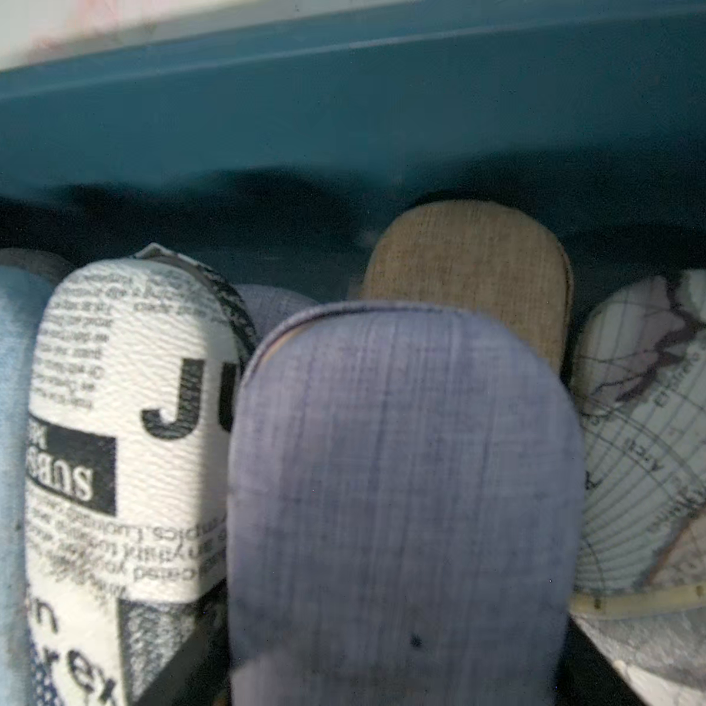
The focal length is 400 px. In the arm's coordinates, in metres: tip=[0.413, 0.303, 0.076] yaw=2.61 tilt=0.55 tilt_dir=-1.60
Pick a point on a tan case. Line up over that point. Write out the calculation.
Tan case: pixel (470, 257)
Where the gripper would land: (371, 587)
Offset right in the image ≈ 0.021 m
Offset up in the image ≈ 0.079 m
Image right, in the arm's axes = (cos(yaw), sin(yaw)) = (cos(2.61), sin(2.61)) = (-0.862, 0.507)
Image up, in the arm's axes = (-sin(yaw), cos(yaw)) = (-0.507, -0.862)
Move = offset right · image right + offset up · image up = 0.021 · (-0.862, 0.507) + 0.079 · (-0.507, -0.862) = (-0.058, -0.057) m
Target = tip + move = (0.413, 0.303) + (-0.058, -0.057) = (0.355, 0.246) m
Length of the move = √((-0.058)² + (-0.057)²) = 0.081 m
Lined up to begin with (within 0.02 m)? 0.081 ≥ 0.02, so no
